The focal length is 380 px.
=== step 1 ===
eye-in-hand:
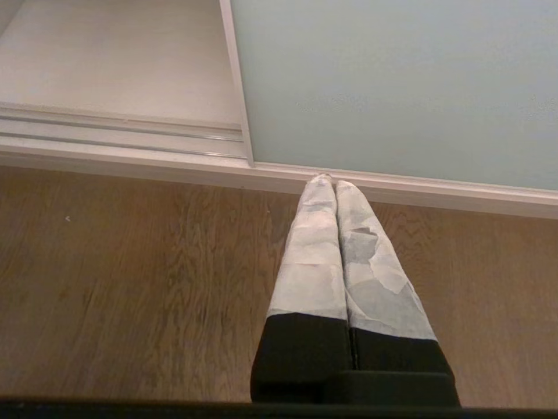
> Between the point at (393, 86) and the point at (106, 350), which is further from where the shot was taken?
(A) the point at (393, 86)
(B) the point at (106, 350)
(B)
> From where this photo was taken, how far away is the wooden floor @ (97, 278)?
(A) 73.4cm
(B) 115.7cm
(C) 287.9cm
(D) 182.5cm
(A)
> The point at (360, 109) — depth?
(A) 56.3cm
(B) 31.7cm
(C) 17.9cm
(A)
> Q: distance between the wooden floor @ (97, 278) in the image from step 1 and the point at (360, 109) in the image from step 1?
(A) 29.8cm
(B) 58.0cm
(B)
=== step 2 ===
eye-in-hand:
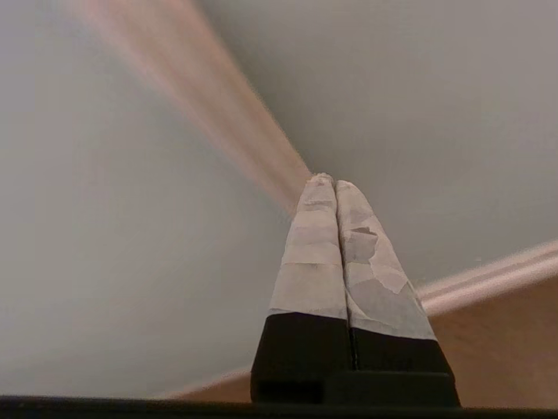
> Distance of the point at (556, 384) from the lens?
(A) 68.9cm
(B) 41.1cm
(A)
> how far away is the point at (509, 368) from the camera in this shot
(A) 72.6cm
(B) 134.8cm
(A)
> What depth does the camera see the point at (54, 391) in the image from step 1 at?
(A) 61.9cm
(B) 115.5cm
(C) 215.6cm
(A)
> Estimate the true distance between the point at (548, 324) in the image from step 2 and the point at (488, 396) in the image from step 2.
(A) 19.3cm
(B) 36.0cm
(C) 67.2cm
(A)
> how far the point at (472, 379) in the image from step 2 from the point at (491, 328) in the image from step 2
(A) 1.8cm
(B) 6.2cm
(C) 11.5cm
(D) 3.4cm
(C)
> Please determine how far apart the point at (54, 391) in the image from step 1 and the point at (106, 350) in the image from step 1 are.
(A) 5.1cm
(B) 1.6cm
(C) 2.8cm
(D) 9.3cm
(D)
